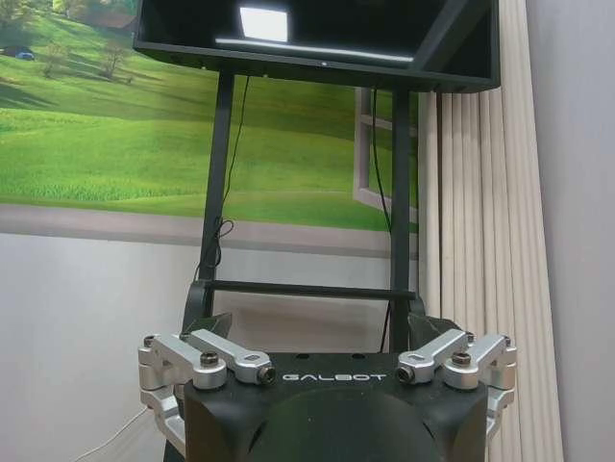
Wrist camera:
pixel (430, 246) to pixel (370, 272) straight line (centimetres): 20.5
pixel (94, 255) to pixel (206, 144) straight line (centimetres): 45.3
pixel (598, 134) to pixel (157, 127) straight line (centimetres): 122.8
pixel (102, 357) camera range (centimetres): 102.4
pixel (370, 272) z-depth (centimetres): 115.9
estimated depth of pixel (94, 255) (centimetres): 105.9
